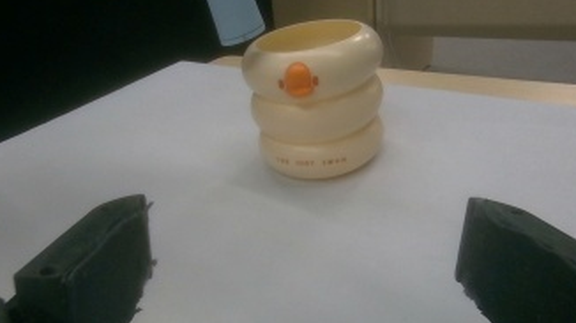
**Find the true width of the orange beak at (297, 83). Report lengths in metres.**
I'd put it at 0.022 metres.

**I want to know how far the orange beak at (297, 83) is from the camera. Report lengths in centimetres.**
24.7 centimetres.

